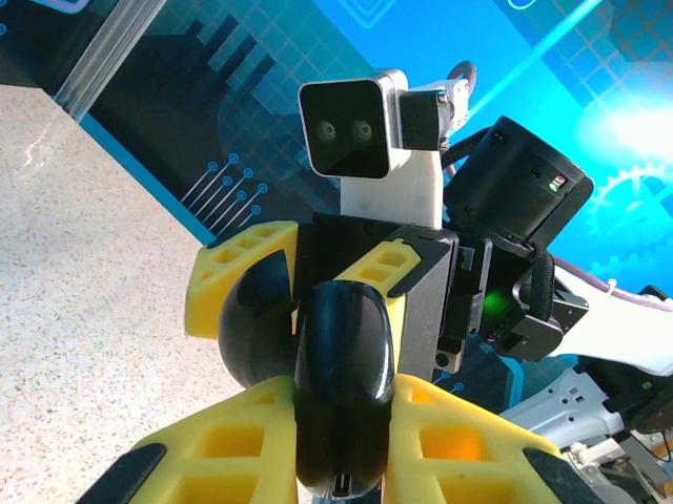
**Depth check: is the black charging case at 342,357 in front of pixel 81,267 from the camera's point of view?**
yes

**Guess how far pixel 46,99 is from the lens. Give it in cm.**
65.6

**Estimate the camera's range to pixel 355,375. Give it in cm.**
7.2

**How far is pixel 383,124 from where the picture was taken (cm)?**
16.4

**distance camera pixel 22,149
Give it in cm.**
53.8

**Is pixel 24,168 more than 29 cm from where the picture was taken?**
yes

